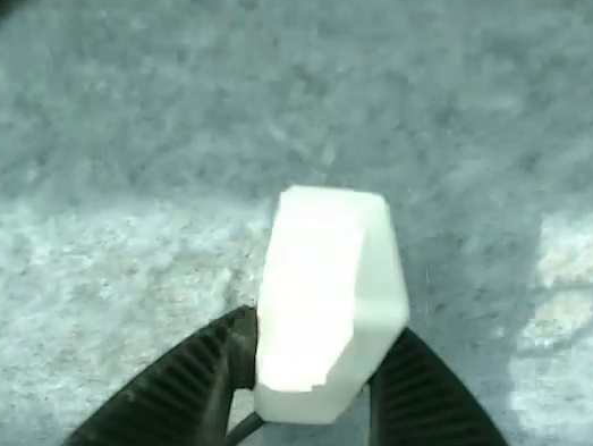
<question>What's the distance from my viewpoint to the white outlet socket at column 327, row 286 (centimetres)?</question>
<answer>That's 10.7cm.</answer>
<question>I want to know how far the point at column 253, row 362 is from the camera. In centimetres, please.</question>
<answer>About 11.2cm from the camera.</answer>
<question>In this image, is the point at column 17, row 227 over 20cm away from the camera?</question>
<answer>Nope</answer>
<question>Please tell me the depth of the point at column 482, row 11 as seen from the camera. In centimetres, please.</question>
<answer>I'd estimate 10.9cm.</answer>
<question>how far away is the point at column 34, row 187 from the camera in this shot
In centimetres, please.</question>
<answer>12.5cm.</answer>
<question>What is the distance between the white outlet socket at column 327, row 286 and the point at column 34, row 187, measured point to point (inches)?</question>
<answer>About 3.0in.</answer>
